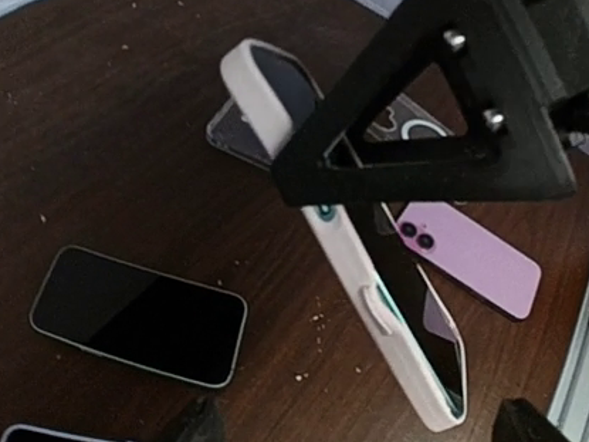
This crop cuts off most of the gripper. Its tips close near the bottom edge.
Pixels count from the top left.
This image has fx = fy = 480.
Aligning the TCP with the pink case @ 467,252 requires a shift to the right.
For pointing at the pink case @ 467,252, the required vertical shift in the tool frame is down.
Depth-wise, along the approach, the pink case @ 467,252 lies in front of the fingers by 29.3 cm.
